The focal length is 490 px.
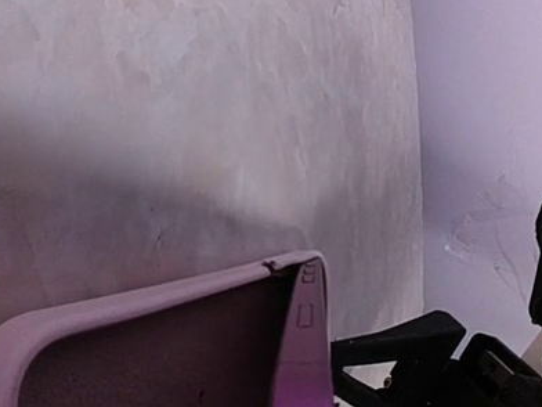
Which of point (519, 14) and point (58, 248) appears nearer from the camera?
point (58, 248)

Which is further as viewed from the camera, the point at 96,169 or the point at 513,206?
the point at 513,206

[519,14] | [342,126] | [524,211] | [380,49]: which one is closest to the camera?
[342,126]

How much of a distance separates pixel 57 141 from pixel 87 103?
11mm

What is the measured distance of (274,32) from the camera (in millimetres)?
174

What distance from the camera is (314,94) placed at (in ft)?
0.704

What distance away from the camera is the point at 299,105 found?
0.196 meters

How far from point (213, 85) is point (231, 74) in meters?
0.012

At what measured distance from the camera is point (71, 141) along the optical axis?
0.088 m

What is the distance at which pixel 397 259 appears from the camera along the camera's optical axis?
398 mm

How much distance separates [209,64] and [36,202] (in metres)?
0.070

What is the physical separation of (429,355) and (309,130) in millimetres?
118

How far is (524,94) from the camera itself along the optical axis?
21.61 inches

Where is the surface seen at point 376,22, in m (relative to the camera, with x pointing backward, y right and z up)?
(-0.340, 0.078, 0.134)

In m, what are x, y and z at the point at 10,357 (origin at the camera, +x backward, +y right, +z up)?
(-0.067, -0.041, -0.024)

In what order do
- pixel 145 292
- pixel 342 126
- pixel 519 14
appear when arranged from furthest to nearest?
pixel 519 14
pixel 342 126
pixel 145 292

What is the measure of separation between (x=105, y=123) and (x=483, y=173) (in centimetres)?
58.4

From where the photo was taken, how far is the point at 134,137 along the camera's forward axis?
106mm

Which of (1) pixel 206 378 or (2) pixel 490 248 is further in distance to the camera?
(2) pixel 490 248

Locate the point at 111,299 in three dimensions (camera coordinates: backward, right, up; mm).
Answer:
(-96, -33, -20)

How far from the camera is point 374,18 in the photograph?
333 millimetres

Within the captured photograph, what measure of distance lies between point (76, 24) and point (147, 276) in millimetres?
57

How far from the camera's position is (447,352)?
21.8 centimetres
